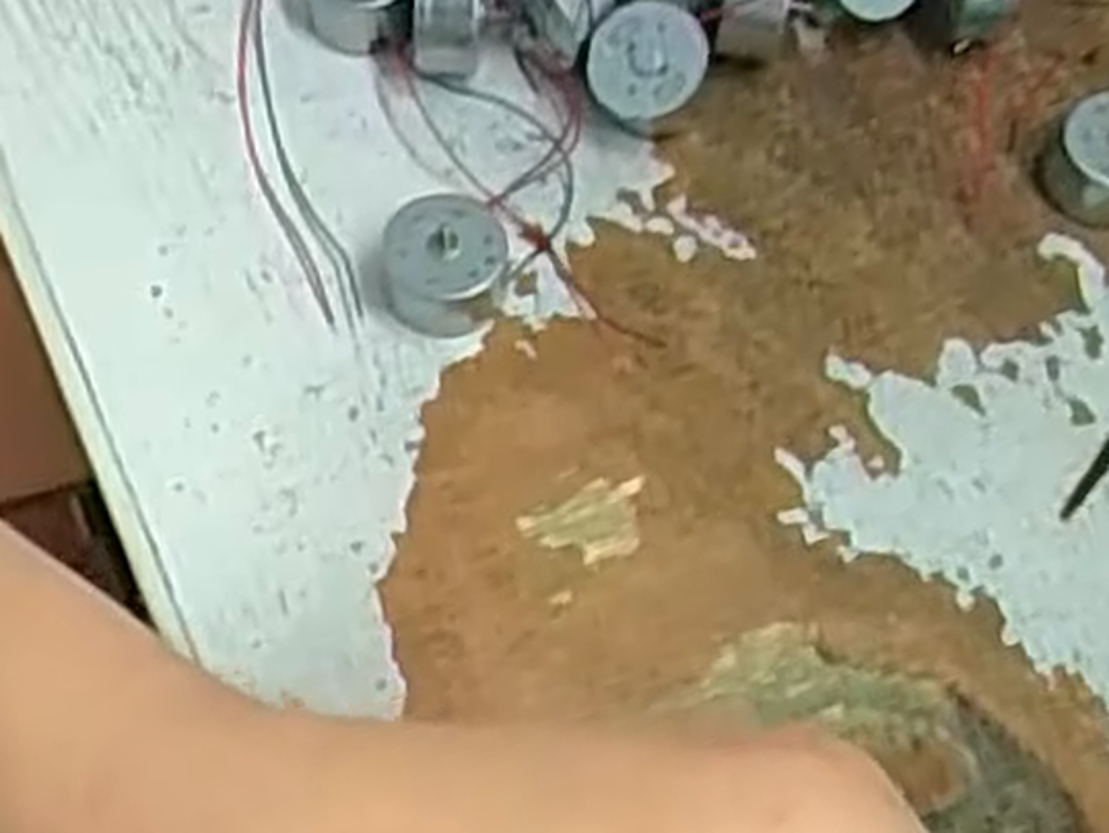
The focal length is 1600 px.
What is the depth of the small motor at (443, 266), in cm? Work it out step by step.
Opposite edges: (443, 194), (443, 338)
True span ≈ 2.7 cm
Apparent span = 338 − 194 = 144 px
Distance = focal length × true span / apparent span = 1600 × 2.7 / 144 = 30.0 cm
